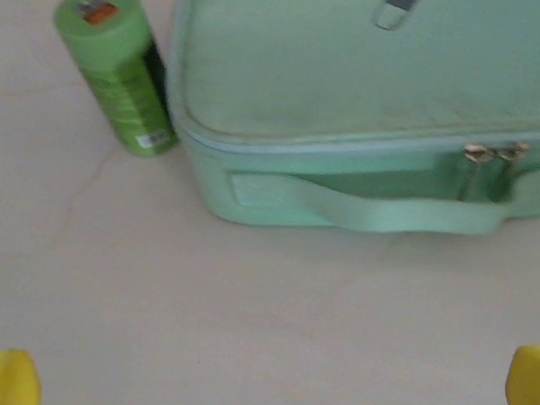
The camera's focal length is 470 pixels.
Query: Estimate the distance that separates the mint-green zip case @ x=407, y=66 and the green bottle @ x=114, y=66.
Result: 6.3 in
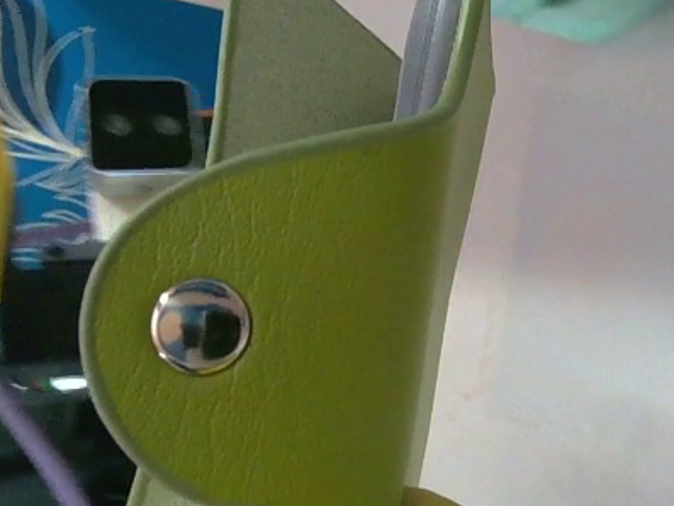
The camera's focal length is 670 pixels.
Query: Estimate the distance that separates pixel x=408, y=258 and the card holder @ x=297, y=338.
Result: 0.6 in
